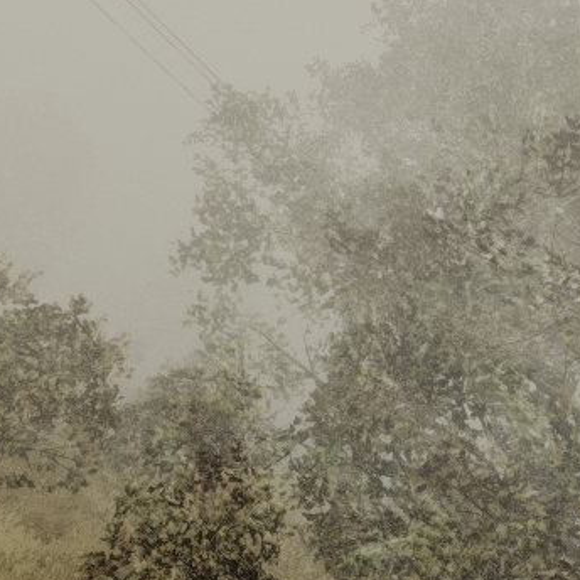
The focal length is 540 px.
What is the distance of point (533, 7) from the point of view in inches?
464

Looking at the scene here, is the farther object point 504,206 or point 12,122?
point 12,122

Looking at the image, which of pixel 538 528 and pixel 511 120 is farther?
pixel 511 120

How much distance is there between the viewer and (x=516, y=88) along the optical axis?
913 centimetres

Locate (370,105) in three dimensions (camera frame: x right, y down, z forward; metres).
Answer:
(2.54, -5.76, 16.10)

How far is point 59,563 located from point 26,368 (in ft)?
11.4

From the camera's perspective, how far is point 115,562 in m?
7.06

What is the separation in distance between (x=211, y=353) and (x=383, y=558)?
406 cm

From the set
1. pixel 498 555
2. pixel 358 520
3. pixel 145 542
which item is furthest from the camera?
pixel 358 520

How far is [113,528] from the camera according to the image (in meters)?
6.41

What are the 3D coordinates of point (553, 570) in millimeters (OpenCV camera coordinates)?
(3593, 3750, 7172)

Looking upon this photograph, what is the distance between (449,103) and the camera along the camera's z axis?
37.4ft

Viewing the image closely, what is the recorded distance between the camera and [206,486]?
293 inches

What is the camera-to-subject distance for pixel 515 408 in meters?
7.03

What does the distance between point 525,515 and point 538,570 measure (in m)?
0.73

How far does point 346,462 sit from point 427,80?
802 cm

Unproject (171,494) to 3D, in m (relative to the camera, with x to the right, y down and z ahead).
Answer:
(-1.40, 2.48, 7.11)

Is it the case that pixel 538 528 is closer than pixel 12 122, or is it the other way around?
pixel 538 528

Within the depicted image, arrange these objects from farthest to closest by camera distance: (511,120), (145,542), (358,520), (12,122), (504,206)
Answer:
(12,122) > (511,120) > (358,520) > (145,542) > (504,206)

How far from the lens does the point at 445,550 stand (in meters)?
7.23

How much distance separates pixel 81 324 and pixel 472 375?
19.9ft

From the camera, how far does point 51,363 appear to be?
31.6ft
